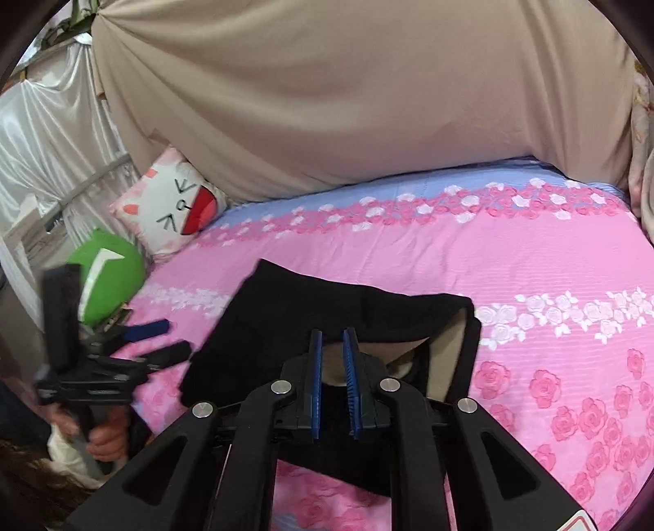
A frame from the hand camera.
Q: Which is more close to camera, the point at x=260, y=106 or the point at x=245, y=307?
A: point at x=245, y=307
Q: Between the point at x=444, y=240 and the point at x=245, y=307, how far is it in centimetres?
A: 31.0
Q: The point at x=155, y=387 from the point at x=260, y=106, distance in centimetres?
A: 59.8
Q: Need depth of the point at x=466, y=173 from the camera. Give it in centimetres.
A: 47.9
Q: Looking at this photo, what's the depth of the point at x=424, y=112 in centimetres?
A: 37.8
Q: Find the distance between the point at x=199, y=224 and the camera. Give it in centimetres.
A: 83.0
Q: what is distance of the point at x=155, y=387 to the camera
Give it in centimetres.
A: 31.4
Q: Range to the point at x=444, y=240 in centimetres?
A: 36.4
